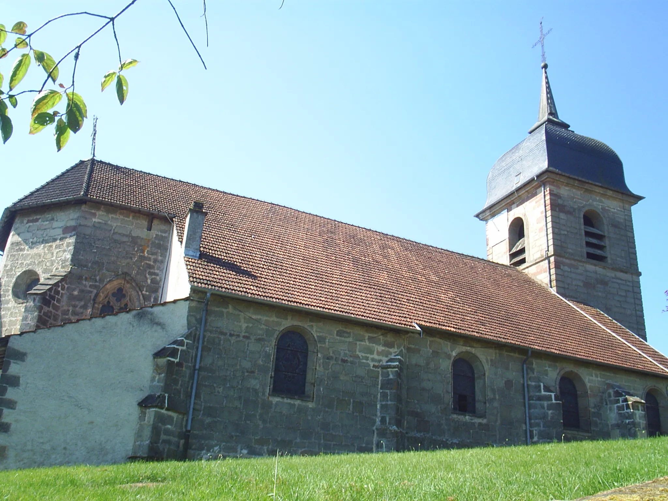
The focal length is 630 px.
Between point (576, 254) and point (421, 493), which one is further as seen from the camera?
point (576, 254)

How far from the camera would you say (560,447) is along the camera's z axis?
33.6 feet

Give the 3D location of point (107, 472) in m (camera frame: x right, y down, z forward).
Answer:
(-3.10, 3.04, 8.57)

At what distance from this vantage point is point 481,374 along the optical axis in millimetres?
15867

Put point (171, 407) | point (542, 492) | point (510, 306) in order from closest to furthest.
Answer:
1. point (542, 492)
2. point (171, 407)
3. point (510, 306)

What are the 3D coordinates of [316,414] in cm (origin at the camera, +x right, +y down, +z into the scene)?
(-38, 355, 1355)

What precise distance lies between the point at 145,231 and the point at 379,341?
6.80 meters

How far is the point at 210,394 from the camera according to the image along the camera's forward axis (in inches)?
499

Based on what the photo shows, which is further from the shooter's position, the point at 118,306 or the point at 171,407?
the point at 118,306

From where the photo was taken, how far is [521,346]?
16.2m

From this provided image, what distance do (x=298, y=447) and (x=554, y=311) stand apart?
1061 cm

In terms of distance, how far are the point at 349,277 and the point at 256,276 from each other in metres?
2.92

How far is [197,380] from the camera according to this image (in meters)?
12.6

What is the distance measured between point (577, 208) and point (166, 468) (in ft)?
66.0

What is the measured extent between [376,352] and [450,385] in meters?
2.18

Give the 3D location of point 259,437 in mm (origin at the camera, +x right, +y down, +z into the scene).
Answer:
(-1532, 3846, 12859)

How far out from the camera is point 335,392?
13.9m

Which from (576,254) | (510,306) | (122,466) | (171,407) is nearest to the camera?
(122,466)

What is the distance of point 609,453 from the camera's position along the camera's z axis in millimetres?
8711

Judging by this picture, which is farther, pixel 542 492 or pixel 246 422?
pixel 246 422

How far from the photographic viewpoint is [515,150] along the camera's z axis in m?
26.5

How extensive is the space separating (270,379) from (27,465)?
4827 millimetres

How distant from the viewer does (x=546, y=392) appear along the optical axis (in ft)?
52.5
